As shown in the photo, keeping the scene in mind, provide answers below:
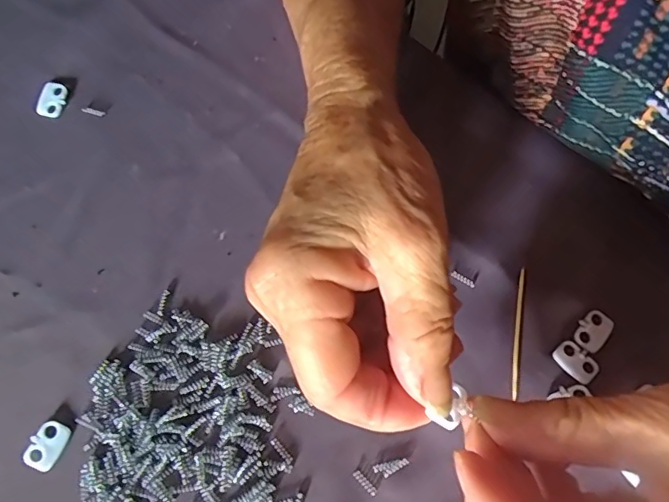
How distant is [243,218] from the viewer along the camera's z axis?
24.8 centimetres

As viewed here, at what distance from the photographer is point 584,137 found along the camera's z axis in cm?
24.2

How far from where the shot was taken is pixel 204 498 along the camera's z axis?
0.680 feet

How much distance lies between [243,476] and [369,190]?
0.130m

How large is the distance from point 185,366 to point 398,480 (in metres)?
0.102

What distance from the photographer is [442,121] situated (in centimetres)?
26.6

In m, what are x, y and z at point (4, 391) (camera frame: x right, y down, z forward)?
(-0.142, 0.060, 0.221)

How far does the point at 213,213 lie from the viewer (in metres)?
0.250

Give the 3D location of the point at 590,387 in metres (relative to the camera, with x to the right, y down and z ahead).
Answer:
(0.110, 0.059, 0.221)

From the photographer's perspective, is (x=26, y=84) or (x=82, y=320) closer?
(x=82, y=320)

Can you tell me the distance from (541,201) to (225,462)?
188 millimetres

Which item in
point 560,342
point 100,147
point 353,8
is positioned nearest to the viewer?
point 353,8

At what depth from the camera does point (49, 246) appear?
24.4 centimetres

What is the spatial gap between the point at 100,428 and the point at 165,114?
15.6 cm

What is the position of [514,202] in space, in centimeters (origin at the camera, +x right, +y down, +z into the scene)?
(8.8, -2.4, 25.2)

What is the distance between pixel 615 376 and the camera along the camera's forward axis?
0.729ft

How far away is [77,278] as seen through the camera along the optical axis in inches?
9.39

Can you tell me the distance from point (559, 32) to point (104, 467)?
26.4 centimetres

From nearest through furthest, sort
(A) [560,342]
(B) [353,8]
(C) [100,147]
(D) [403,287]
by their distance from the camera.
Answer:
1. (D) [403,287]
2. (B) [353,8]
3. (A) [560,342]
4. (C) [100,147]

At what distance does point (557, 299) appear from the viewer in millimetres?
233

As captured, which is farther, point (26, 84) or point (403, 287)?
point (26, 84)

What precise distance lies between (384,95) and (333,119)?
2.1cm

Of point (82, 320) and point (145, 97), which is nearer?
point (82, 320)
